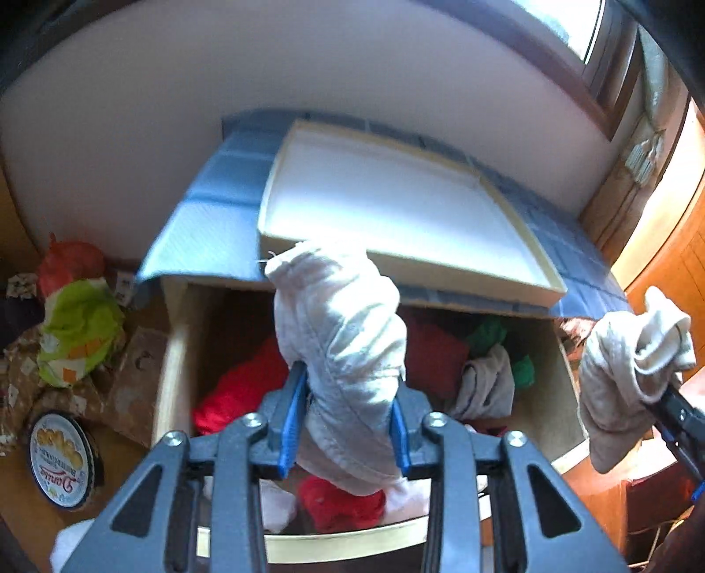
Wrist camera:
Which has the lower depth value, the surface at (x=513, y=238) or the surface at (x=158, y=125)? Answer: The surface at (x=513, y=238).
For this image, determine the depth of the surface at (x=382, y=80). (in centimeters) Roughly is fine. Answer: 34 centimeters.
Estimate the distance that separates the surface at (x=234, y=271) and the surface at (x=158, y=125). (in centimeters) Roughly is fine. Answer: 47 centimeters.
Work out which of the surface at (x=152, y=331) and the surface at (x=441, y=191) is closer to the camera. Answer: The surface at (x=441, y=191).
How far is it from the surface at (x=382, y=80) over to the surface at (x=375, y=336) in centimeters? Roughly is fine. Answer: 46 centimeters.
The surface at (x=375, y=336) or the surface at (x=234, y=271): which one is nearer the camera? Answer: The surface at (x=375, y=336).
